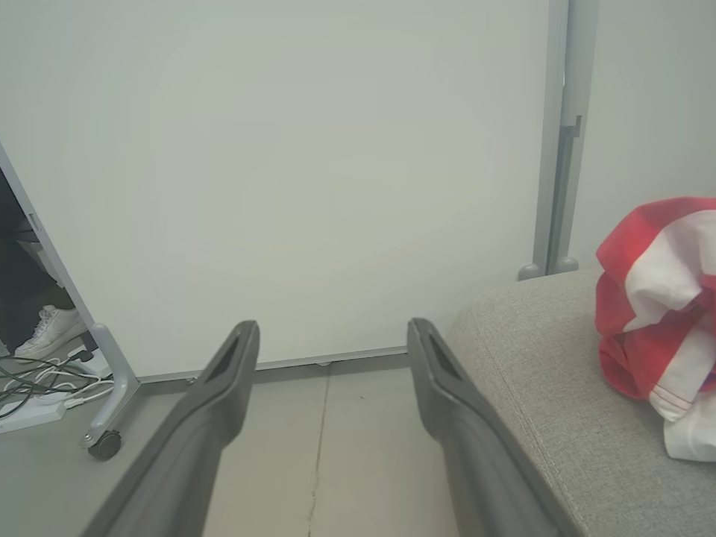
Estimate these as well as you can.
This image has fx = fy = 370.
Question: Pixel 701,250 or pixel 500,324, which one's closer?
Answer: Pixel 701,250.

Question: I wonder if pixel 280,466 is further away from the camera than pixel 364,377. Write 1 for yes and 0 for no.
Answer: 0

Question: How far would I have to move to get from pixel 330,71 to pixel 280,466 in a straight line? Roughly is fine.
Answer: 72 centimetres.

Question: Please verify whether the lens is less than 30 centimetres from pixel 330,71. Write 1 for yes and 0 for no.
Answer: 0

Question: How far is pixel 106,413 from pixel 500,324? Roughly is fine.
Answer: 86 centimetres.

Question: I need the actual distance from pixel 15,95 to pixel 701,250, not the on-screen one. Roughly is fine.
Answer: 94 centimetres.

